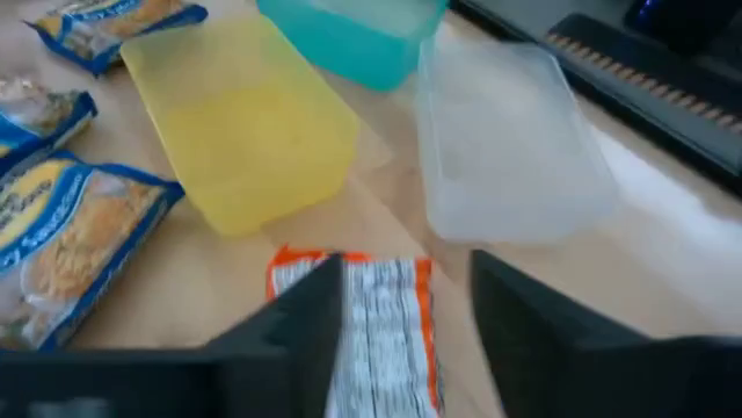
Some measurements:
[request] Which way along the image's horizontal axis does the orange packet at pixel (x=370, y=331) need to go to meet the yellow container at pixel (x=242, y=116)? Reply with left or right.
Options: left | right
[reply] left
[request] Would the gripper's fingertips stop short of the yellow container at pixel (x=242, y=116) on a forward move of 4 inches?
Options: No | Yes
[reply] Yes
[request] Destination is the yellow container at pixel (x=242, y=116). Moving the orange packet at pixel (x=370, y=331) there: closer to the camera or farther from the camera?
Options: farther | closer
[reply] farther
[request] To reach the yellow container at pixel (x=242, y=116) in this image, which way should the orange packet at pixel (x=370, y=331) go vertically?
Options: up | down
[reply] up
